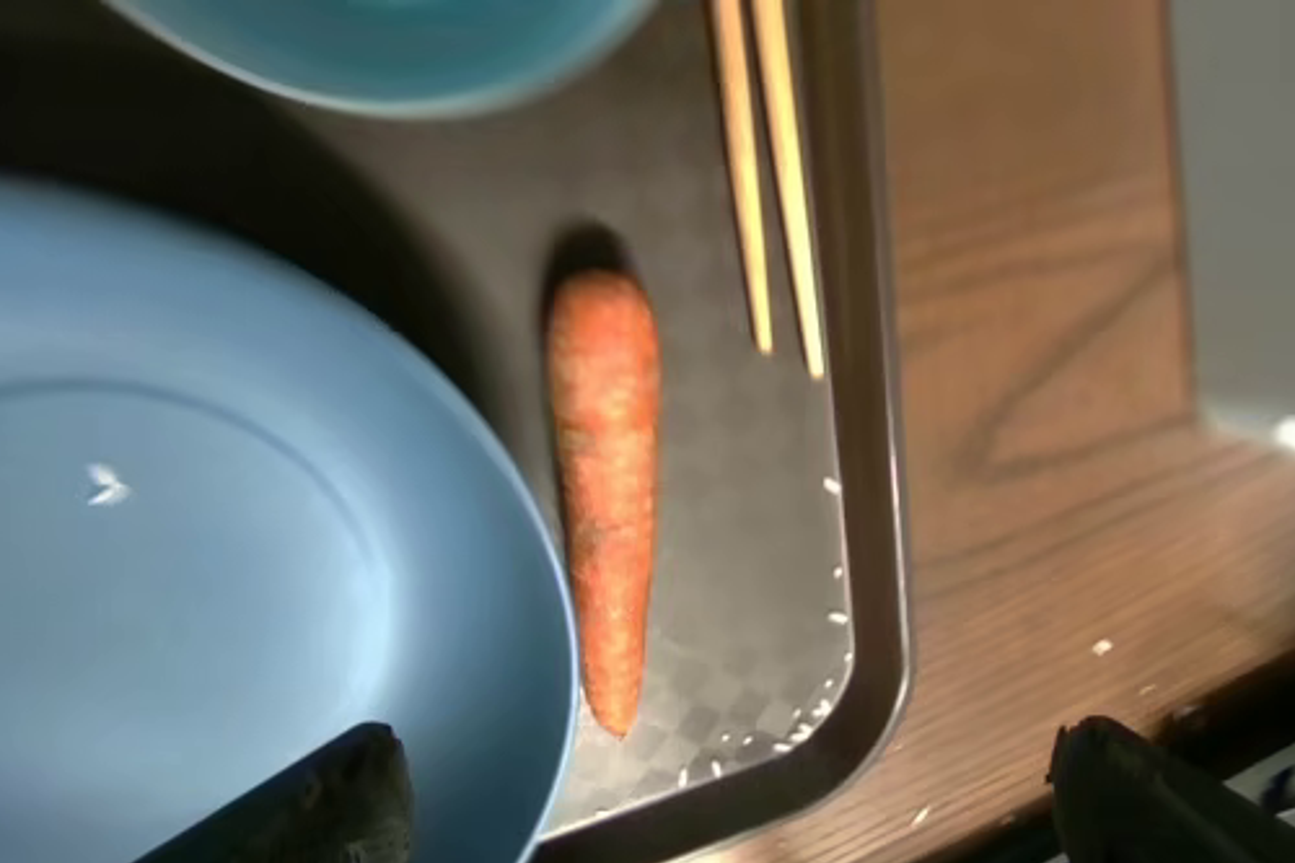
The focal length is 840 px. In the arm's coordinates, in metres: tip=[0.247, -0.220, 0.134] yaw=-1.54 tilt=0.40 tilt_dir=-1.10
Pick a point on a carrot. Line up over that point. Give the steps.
Carrot: pixel (604, 493)
Where the gripper would land: (534, 453)
Offset right in the picture ≈ 0.016 m
Offset up in the picture ≈ -0.008 m
Picture right, in the arm's axes = (cos(yaw), sin(yaw)) = (cos(-1.54), sin(-1.54)) = (0.031, -1.000)
Picture up, in the arm's axes = (-sin(yaw), cos(yaw)) = (1.000, 0.031)
Move = offset right × picture right + offset up × picture up = 0.016 × (0.031, -1.000) + (-0.008) × (1.000, 0.031) = (-0.008, -0.016) m
Goal = tip + move = (0.247, -0.220) + (-0.008, -0.016) = (0.239, -0.236) m
Length of the move = √((-0.008)² + (-0.016)²) = 0.018 m
Lined up to begin with (within 0.02 m)? 0.018 < 0.02, so yes
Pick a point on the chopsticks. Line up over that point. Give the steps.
Chopsticks: pixel (788, 161)
Where the gripper would land: (534, 453)
Offset right in the picture ≈ 0.068 m
Offset up in the picture ≈ 0.073 m
Picture right, in the arm's axes = (cos(yaw), sin(yaw)) = (cos(-1.54), sin(-1.54)) = (0.031, -1.000)
Picture up, in the arm's axes = (-sin(yaw), cos(yaw)) = (1.000, 0.031)
Move = offset right × picture right + offset up × picture up = 0.068 × (0.031, -1.000) + 0.073 × (1.000, 0.031) = (0.075, -0.066) m
Goal = tip + move = (0.247, -0.220) + (0.075, -0.066) = (0.322, -0.286) m
Length of the move = √(0.075² + (-0.066)²) = 0.100 m
Lined up to begin with (within 0.02 m)? 0.100 ≥ 0.02, so no
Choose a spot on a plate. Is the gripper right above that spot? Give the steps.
Plate: pixel (151, 571)
Where the gripper would land: (534, 453)
Offset right in the picture ≈ -0.090 m
Offset up in the picture ≈ -0.021 m
Picture right, in the arm's axes = (cos(yaw), sin(yaw)) = (cos(-1.54), sin(-1.54)) = (0.031, -1.000)
Picture up, in the arm's axes = (-sin(yaw), cos(yaw)) = (1.000, 0.031)
Move = offset right × picture right + offset up × picture up = -0.090 × (0.031, -1.000) + (-0.021) × (1.000, 0.031) = (-0.024, 0.089) m
Goal = tip + move = (0.247, -0.220) + (-0.024, 0.089) = (0.223, -0.131) m
Length of the move = √((-0.024)² + 0.089²) = 0.092 m
Lined up (within 0.02 m)? 0.092 ≥ 0.02, so no
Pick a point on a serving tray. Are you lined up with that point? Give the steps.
Serving tray: pixel (760, 623)
Where the gripper would land: (534, 453)
Offset right in the picture ≈ 0.066 m
Offset up in the picture ≈ -0.061 m
Picture right, in the arm's axes = (cos(yaw), sin(yaw)) = (cos(-1.54), sin(-1.54)) = (0.031, -1.000)
Picture up, in the arm's axes = (-sin(yaw), cos(yaw)) = (1.000, 0.031)
Move = offset right × picture right + offset up × picture up = 0.066 × (0.031, -1.000) + (-0.061) × (1.000, 0.031) = (-0.059, -0.068) m
Goal = tip + move = (0.247, -0.220) + (-0.059, -0.068) = (0.188, -0.288) m
Length of the move = √((-0.059)² + (-0.068)²) = 0.090 m
Lined up (within 0.02 m)? 0.090 ≥ 0.02, so no
